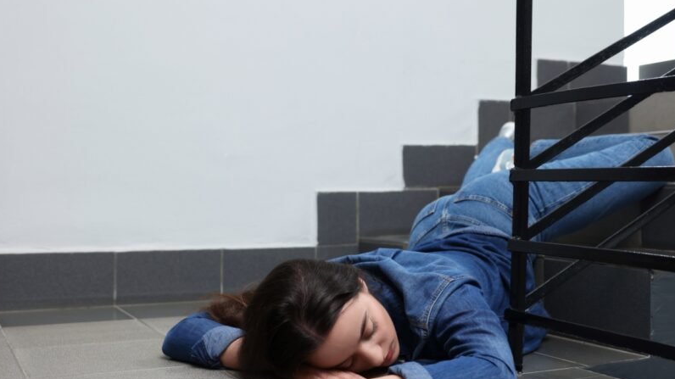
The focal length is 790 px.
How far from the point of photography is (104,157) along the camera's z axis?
2.60m

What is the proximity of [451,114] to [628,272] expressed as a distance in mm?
1488

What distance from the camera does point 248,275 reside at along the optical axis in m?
2.80

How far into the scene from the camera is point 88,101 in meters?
2.58

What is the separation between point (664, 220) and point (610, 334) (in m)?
0.81

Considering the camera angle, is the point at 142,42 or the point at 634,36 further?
the point at 142,42

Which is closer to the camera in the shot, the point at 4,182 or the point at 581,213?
the point at 581,213

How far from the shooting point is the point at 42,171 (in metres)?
2.52

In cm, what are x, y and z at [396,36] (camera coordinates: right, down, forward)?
(23, -60, 311)

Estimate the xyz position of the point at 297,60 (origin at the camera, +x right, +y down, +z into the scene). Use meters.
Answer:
(-0.15, -0.47, 2.91)

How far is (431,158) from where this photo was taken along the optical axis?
10.3 ft

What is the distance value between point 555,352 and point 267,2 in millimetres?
1639

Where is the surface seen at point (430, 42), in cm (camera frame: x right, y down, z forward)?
(37, -59, 318)

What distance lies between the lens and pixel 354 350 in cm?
138

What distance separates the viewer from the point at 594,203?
201cm

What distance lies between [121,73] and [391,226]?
44.8 inches

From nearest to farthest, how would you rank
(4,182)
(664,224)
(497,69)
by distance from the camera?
(664,224)
(4,182)
(497,69)

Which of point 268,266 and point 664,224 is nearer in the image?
point 664,224

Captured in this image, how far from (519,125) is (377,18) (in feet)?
5.08

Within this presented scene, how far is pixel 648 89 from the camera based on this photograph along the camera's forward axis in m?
1.31

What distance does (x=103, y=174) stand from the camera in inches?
103

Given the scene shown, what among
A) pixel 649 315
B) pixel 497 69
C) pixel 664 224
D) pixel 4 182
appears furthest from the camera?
pixel 497 69

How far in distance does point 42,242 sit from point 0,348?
2.21ft
